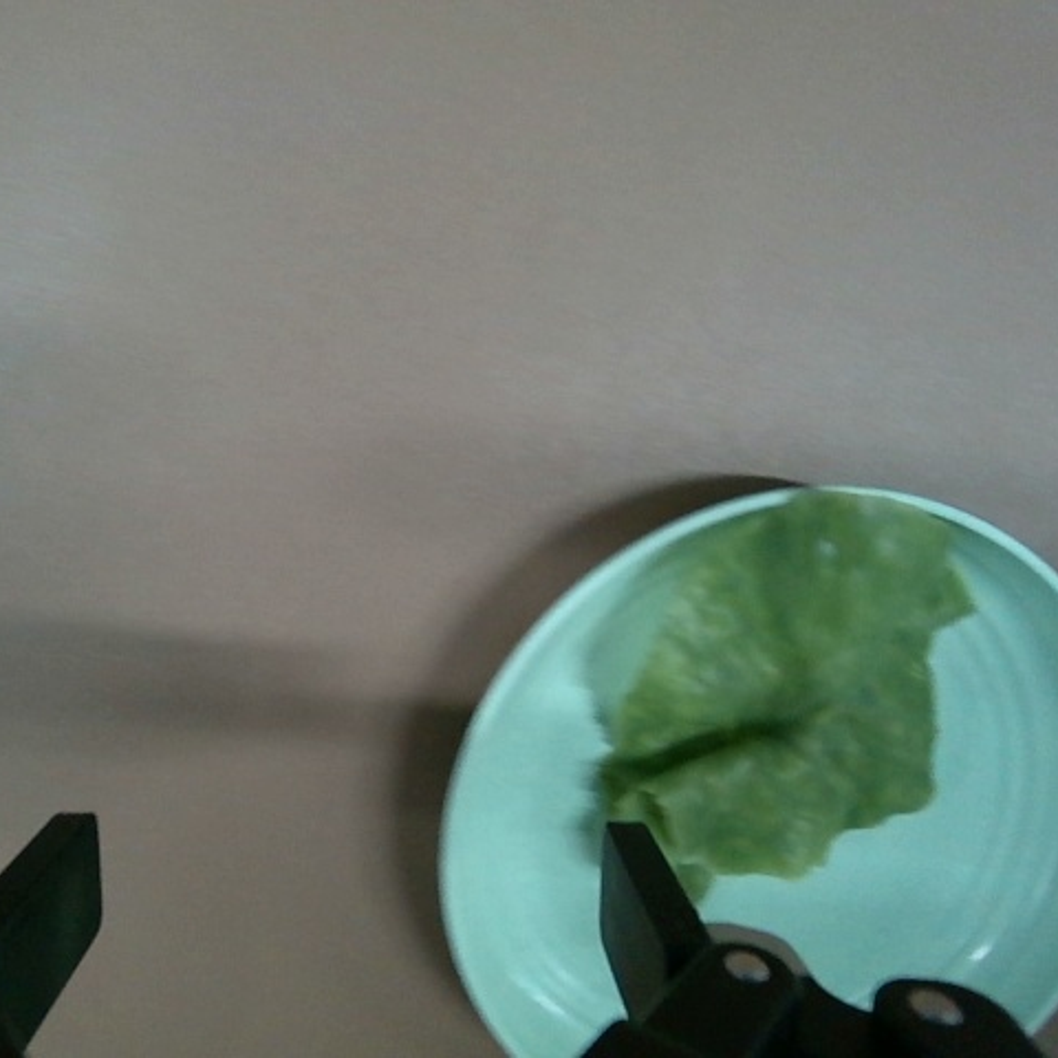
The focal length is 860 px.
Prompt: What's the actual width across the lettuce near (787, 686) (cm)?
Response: 9.2

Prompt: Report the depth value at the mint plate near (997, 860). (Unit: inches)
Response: 10.0

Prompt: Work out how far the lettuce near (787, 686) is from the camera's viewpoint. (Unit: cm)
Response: 22.7

